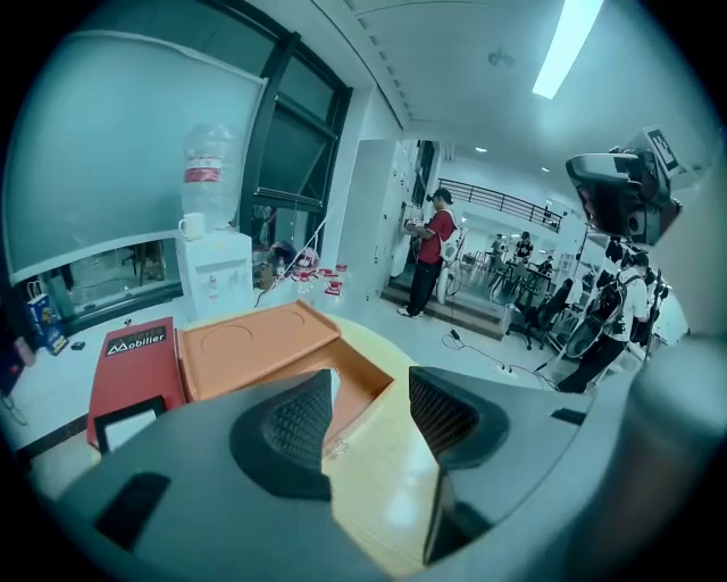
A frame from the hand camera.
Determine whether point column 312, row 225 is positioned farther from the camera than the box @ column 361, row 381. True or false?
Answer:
True
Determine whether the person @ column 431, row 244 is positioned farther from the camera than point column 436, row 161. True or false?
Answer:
False
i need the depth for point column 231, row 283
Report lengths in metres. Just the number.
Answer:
0.679
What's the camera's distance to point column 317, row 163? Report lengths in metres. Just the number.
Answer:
1.624
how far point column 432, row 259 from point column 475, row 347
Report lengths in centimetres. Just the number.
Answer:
110.7
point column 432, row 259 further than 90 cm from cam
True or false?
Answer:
True
